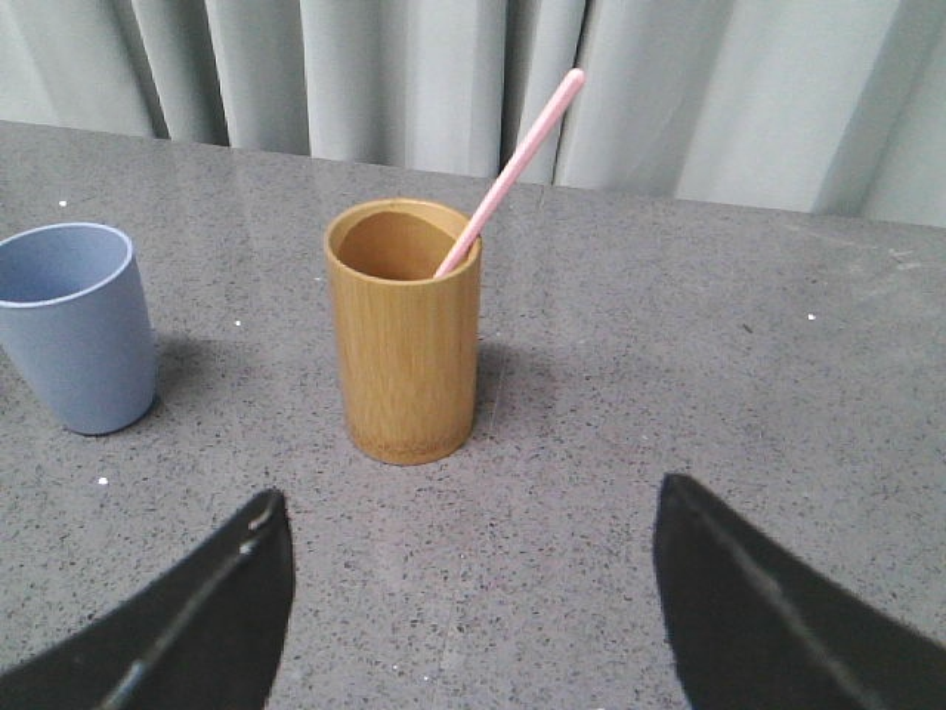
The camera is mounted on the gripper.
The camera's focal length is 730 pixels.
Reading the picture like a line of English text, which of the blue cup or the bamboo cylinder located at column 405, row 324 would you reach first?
the blue cup

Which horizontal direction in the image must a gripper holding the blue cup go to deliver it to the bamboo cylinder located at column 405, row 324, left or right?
right

